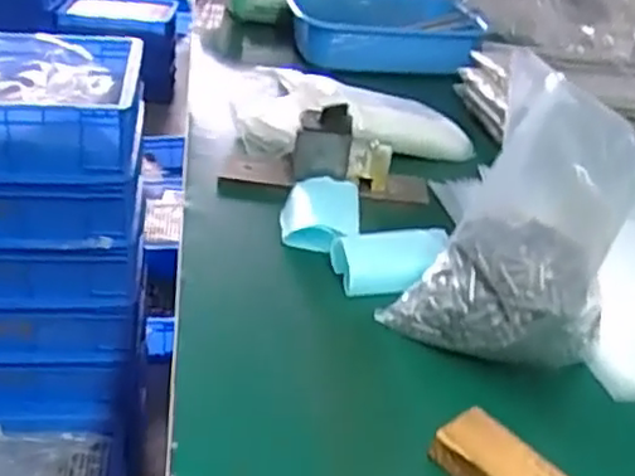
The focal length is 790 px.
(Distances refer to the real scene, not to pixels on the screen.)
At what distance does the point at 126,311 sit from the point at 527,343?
75.1 cm

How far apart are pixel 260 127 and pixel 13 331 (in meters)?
0.55

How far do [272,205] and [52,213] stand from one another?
431 millimetres

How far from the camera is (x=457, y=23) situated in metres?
1.13

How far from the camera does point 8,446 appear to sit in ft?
3.83

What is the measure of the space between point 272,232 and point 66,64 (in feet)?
1.76

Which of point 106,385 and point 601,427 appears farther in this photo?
point 106,385

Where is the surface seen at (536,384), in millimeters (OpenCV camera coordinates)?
(160, 108, 584)

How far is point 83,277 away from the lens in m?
1.12

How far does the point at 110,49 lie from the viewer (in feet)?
4.03

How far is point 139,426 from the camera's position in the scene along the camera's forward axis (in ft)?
4.12

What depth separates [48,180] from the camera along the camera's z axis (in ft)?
3.36

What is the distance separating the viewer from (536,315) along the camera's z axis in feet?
1.74

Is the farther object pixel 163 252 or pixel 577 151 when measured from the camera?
pixel 163 252

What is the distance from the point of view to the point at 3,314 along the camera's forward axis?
1133 mm

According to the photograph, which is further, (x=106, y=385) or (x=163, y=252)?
(x=163, y=252)

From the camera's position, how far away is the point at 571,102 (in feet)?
1.57

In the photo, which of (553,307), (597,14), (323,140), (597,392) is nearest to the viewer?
(553,307)

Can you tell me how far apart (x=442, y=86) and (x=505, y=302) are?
62.4 centimetres

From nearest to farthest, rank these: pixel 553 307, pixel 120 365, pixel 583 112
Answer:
1. pixel 583 112
2. pixel 553 307
3. pixel 120 365

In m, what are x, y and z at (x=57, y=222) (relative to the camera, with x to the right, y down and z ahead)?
(-0.356, -0.022, 1.062)

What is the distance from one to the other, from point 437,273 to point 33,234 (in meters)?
0.68

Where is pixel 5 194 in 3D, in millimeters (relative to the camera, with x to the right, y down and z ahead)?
(-416, -58, 1032)
